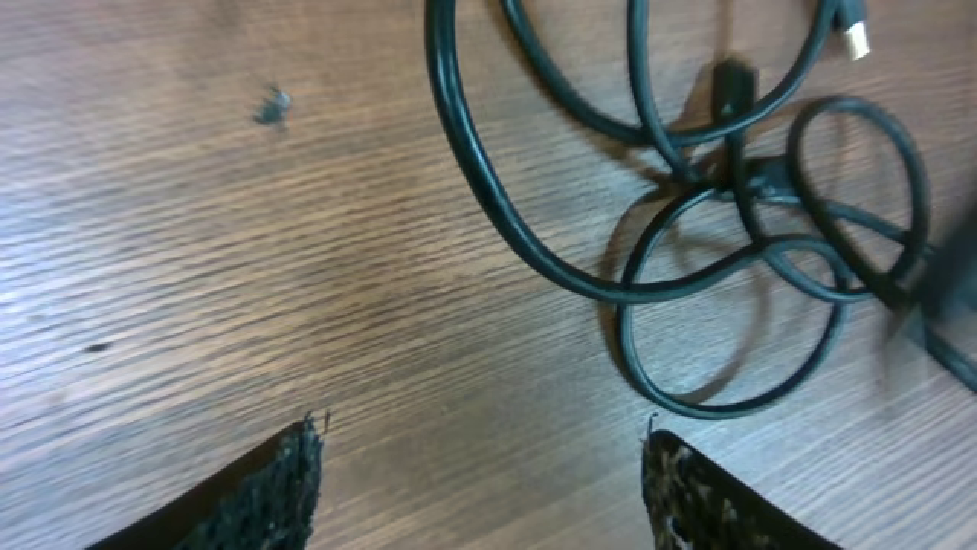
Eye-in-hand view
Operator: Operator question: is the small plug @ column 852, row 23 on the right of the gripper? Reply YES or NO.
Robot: YES
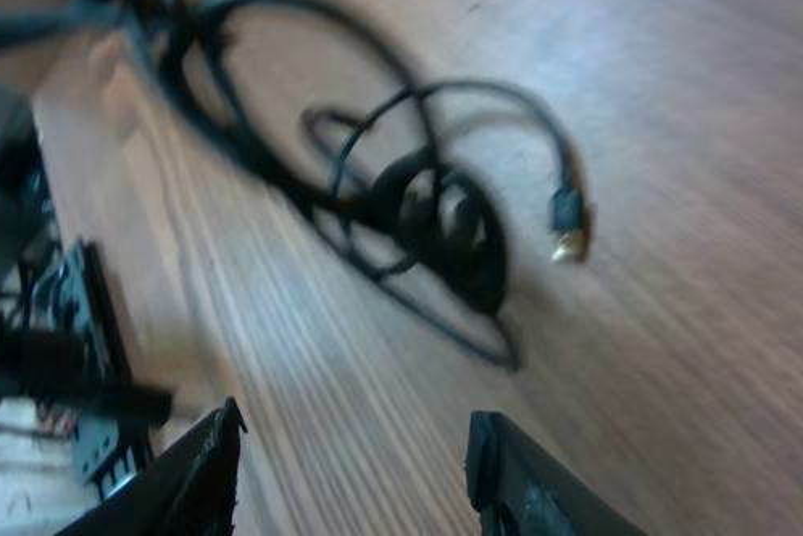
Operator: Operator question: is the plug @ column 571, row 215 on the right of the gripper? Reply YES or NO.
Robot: YES
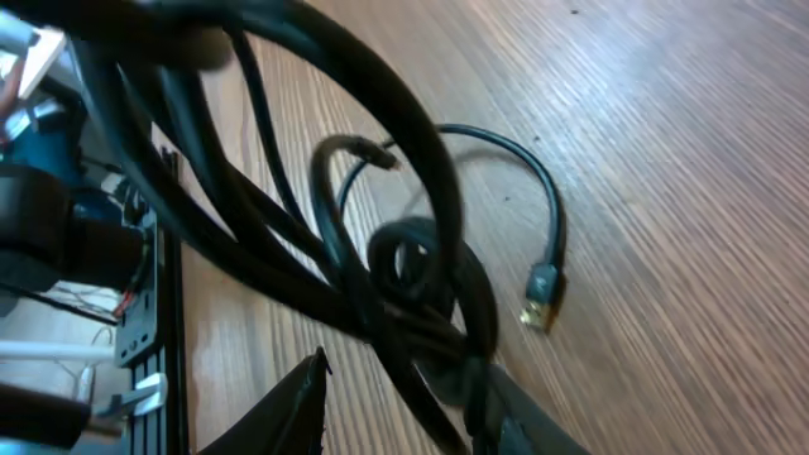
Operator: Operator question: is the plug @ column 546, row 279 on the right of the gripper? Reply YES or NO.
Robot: YES
